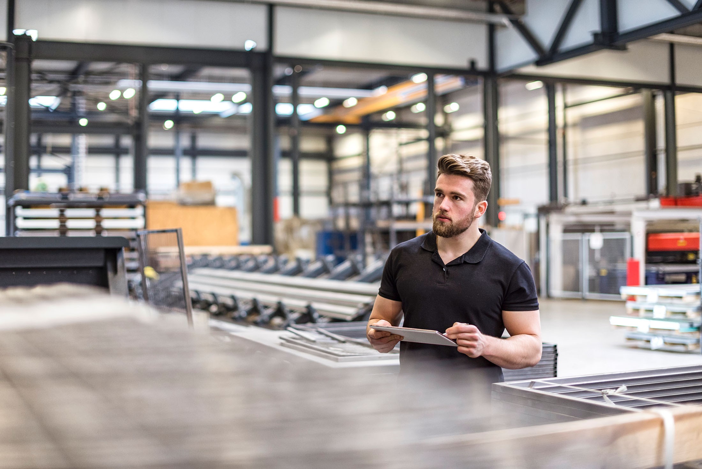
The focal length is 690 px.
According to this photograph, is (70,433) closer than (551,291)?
Yes

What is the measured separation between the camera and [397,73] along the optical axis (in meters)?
11.5

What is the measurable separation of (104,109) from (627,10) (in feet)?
37.8

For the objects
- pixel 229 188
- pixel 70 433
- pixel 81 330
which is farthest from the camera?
pixel 229 188

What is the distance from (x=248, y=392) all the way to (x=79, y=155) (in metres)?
15.2

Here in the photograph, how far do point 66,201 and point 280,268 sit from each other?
2.69m

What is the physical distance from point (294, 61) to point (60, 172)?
13294 mm

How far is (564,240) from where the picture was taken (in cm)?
1293

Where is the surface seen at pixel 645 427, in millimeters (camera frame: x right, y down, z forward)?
(272, 178, 633)

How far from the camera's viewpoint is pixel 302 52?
10883 millimetres

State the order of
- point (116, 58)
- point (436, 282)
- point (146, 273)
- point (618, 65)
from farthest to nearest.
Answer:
point (618, 65) > point (116, 58) > point (146, 273) > point (436, 282)

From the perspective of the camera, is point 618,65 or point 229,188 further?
point 229,188

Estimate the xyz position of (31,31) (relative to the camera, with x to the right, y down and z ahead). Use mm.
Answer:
(-4439, -2812, 9516)

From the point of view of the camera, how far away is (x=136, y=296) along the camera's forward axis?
4.37 meters

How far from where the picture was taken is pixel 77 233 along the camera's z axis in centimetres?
790

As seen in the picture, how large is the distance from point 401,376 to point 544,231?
532 inches

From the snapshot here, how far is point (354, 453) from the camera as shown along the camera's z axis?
0.33m

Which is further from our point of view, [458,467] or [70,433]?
[458,467]

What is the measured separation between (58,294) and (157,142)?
23.5 metres

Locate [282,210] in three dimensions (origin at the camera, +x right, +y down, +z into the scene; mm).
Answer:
(-2466, -862, 24703)

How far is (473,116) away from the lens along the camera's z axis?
1994cm

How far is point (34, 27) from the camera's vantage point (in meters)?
9.54

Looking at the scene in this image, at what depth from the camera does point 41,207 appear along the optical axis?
26.1 feet
